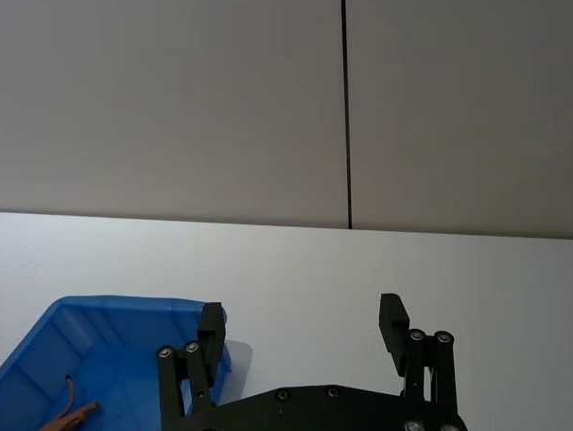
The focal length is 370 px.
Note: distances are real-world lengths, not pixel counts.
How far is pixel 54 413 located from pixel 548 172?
0.548 meters

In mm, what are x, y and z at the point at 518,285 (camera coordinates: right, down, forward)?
(250, 75, 396)

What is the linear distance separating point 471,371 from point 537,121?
252mm

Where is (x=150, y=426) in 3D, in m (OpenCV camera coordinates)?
(-0.119, 0.184, 0.324)

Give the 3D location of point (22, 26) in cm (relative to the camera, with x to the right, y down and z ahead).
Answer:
(-31.4, -22.5, 44.1)

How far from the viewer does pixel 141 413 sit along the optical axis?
333 mm

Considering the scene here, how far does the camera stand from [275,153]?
0.468 metres

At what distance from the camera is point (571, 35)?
12.56 inches

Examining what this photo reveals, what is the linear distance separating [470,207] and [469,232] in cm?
3.9

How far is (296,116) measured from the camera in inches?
16.98

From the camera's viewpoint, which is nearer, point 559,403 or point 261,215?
point 559,403

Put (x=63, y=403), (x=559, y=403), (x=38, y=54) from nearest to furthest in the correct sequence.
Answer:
1. (x=559, y=403)
2. (x=63, y=403)
3. (x=38, y=54)

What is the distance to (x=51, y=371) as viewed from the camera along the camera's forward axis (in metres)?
0.346

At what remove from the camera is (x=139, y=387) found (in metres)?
0.353

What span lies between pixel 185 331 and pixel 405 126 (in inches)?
12.19

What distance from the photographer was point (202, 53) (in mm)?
412

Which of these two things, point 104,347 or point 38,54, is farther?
point 38,54

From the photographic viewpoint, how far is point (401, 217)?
47.9cm

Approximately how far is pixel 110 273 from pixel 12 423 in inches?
8.12

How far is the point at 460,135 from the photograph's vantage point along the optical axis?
397 millimetres

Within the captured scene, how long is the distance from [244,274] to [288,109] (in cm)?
20.5

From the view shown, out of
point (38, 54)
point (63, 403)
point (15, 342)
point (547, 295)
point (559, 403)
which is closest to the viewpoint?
point (559, 403)

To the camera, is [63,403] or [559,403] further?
[63,403]
